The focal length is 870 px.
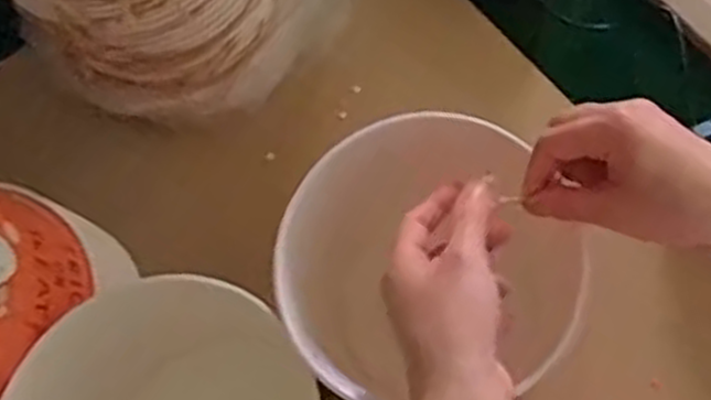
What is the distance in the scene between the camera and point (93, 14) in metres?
0.523

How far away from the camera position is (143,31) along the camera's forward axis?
1.786ft

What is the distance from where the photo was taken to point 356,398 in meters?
0.451

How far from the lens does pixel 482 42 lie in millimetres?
625

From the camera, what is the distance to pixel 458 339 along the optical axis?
1.273ft

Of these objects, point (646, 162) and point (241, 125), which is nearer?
point (646, 162)

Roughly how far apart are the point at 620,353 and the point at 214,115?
325 mm

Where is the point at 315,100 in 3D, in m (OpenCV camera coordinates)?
(-0.027, -0.072, 0.640)

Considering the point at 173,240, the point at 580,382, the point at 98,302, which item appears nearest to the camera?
the point at 98,302

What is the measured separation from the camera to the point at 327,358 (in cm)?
45.4

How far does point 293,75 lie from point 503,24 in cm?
16.0

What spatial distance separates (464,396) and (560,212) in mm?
120

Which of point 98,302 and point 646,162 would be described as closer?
point 646,162

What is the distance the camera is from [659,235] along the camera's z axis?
424mm

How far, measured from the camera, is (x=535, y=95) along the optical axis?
0.619m

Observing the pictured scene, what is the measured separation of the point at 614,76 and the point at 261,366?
1.082 feet

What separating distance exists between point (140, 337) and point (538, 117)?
0.303 m

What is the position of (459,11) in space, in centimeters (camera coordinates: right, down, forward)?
(7.6, -13.8, 63.0)

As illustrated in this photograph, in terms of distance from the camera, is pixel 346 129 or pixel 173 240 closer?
pixel 346 129

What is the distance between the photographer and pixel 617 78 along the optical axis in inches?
24.80

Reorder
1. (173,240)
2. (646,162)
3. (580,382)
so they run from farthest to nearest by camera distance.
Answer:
1. (173,240)
2. (580,382)
3. (646,162)

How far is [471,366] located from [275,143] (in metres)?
0.304

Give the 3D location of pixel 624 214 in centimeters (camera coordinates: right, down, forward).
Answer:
(13.5, 0.8, 42.8)
